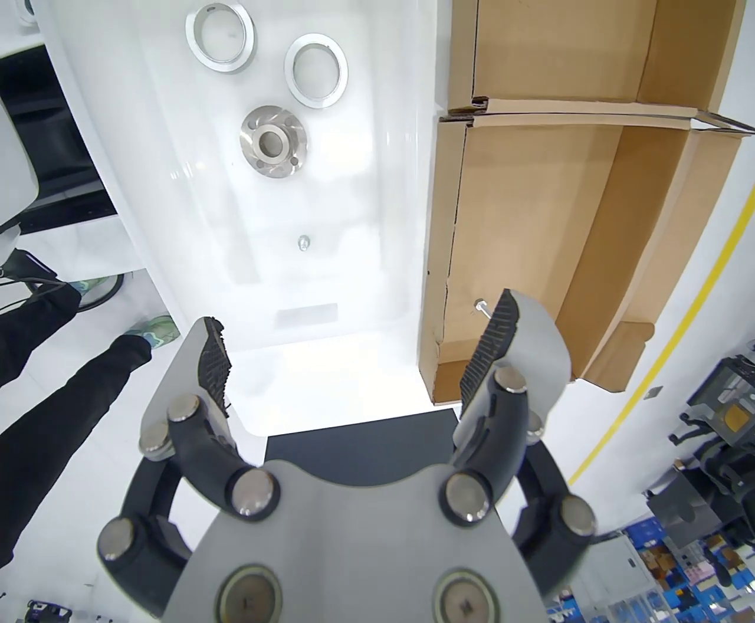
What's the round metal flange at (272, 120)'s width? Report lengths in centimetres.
5.6
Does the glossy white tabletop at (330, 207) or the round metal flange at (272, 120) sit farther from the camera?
glossy white tabletop
